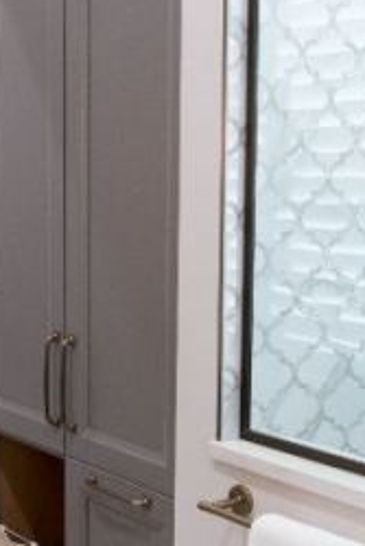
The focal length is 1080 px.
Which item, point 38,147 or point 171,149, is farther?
point 38,147

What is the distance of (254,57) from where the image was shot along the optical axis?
1.90 meters

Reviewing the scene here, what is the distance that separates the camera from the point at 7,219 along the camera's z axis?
2.55 m

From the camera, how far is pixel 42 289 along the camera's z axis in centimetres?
244

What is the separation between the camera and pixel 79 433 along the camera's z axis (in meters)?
2.34

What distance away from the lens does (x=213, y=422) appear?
6.35 ft

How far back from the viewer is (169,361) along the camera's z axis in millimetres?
2065

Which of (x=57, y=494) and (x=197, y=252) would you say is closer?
(x=197, y=252)

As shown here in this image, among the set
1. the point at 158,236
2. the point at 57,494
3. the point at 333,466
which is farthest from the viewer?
the point at 57,494

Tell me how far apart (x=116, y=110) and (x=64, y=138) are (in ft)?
0.67

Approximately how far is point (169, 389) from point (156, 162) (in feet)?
1.43

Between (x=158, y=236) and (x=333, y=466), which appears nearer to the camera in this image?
(x=333, y=466)

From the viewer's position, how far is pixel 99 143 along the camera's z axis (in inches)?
87.5

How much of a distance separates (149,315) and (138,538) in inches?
18.5

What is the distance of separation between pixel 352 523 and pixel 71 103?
110 cm

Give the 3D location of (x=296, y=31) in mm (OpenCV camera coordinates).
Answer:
(207, -442, 2012)

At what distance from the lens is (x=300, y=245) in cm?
204

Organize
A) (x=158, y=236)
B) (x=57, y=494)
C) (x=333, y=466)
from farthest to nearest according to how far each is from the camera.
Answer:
(x=57, y=494) > (x=158, y=236) > (x=333, y=466)

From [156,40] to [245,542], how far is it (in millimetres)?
943

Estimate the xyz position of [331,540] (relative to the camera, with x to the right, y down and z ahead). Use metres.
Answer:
(0.22, 0.40, 1.60)

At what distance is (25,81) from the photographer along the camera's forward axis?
8.08ft

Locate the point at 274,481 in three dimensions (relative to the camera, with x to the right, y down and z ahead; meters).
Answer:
(0.15, 0.35, 1.80)

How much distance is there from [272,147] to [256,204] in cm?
12
